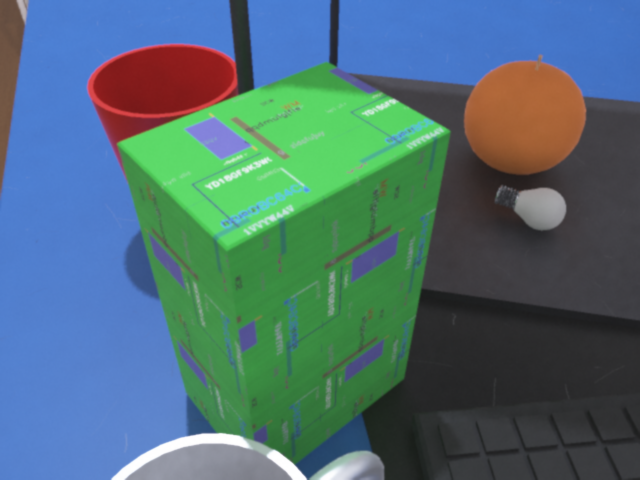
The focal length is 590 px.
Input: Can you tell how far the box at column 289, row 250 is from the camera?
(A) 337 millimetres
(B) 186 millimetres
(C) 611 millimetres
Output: B
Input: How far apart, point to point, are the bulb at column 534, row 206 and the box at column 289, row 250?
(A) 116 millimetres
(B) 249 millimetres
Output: B
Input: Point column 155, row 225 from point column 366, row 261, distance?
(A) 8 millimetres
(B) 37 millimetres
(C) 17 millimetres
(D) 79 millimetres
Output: D
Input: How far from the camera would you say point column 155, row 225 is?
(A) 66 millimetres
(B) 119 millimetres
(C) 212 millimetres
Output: C
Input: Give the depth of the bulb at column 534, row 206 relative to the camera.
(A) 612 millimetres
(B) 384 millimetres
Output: B
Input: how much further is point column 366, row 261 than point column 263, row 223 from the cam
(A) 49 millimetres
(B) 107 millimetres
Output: A
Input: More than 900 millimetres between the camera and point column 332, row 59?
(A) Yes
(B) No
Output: B
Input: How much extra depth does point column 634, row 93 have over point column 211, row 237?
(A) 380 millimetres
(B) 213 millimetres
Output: A
